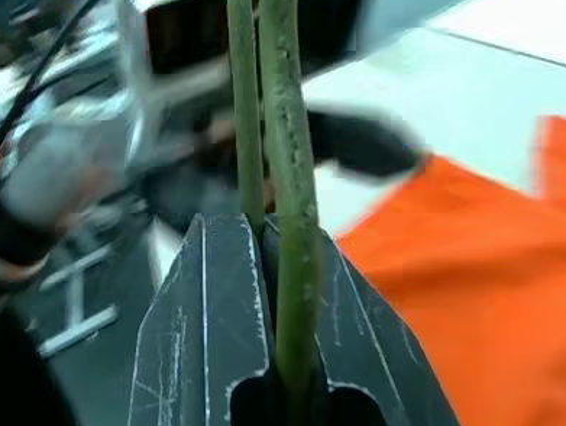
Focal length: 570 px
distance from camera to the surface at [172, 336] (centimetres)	6.4
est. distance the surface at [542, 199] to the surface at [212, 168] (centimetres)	25.4
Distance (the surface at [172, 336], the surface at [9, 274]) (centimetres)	31.1
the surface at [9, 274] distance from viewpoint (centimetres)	33.3
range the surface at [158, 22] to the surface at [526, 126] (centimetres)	37.3
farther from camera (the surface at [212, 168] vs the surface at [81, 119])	surface at [81, 119]
